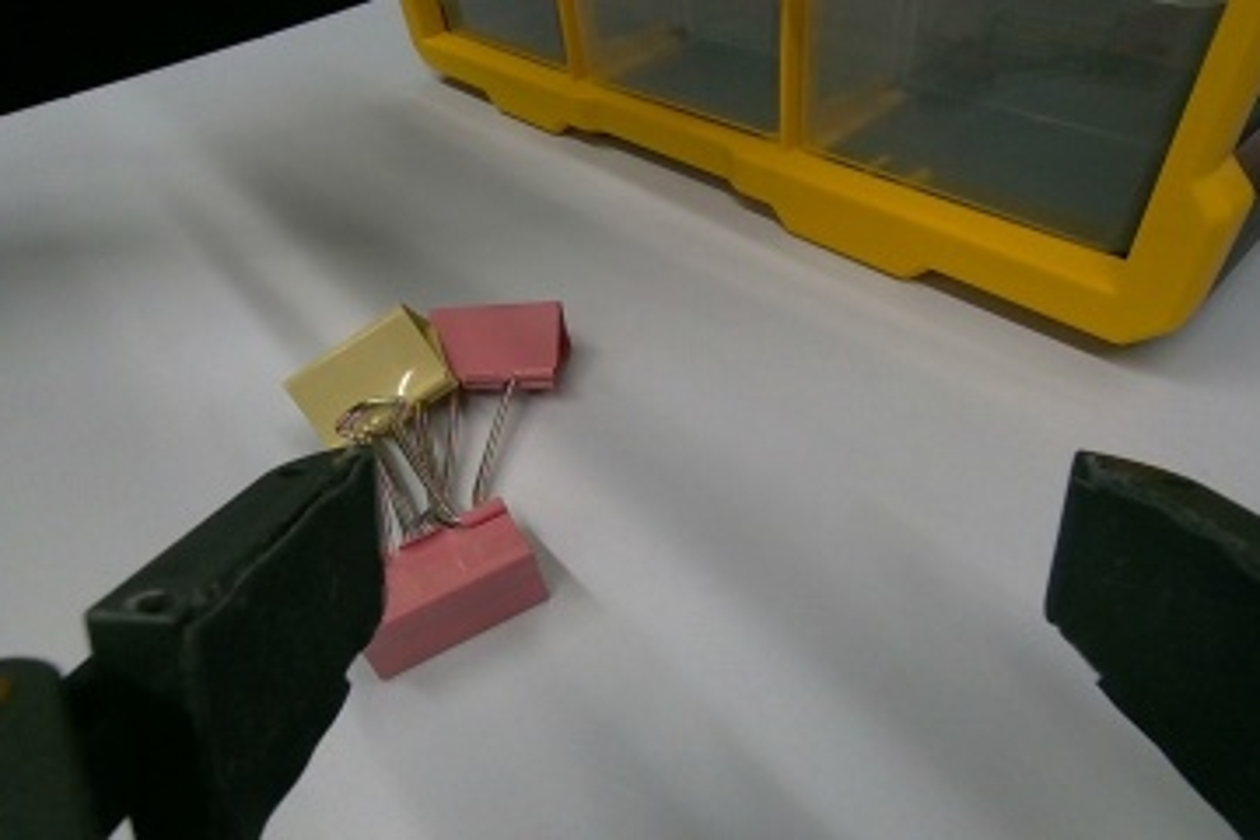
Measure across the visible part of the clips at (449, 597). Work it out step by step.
Physical span ≈ 2.4 cm
Endpoints: (420, 540), (468, 634)
Apparent span = √((468 − 420)² + (634 − 540)²) = 106 px
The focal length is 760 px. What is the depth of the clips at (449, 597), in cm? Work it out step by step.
Distance = focal length × physical span / apparent span = 760 × 2.4 / 106 = 17.2 cm
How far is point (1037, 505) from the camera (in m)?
0.181
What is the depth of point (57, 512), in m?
0.223
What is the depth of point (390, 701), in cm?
16.7
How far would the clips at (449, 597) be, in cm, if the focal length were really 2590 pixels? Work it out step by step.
Distance = focal length × physical span / apparent span = 2590 × 2.4 / 106 = 58.6 cm
